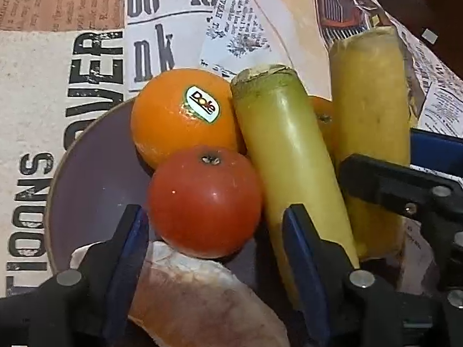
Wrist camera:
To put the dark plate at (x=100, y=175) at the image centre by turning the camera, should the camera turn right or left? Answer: left
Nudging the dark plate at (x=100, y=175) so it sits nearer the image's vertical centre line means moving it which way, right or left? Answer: right
